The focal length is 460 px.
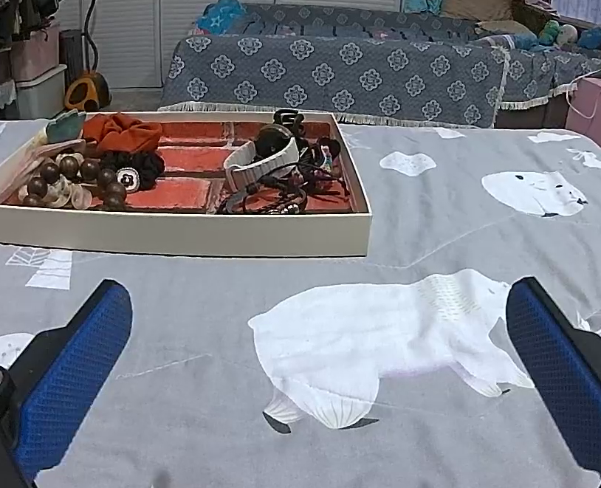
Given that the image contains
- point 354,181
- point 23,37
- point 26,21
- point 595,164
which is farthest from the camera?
point 23,37

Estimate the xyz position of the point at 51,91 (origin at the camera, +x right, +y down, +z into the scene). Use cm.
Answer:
(-174.7, -98.0, 269.9)

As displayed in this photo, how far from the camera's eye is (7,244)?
31.8cm

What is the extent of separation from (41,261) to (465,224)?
33.8 centimetres

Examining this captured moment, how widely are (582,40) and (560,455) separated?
9.986 feet

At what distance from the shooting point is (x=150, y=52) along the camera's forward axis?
10.784 ft

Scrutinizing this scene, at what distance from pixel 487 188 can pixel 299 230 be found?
0.212 m

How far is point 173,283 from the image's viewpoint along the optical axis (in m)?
0.300

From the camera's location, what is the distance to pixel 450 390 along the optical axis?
224 millimetres

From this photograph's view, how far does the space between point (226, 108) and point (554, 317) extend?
1620mm

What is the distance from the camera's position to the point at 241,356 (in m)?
0.249

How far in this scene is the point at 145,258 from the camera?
32.1 centimetres

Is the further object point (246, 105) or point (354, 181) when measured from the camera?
point (246, 105)

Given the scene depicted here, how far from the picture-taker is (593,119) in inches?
61.43

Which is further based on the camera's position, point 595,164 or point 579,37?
point 579,37

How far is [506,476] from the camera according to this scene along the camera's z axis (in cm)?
17.6

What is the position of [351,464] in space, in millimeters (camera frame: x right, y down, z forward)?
(22, 101, 190)

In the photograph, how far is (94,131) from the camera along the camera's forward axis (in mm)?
443

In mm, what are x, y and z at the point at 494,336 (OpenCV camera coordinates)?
(114, 59, 253)

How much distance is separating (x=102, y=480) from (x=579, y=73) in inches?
83.73

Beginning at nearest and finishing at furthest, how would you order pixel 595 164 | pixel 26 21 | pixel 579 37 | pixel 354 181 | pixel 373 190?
pixel 354 181, pixel 373 190, pixel 595 164, pixel 26 21, pixel 579 37

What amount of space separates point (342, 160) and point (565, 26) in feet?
9.784
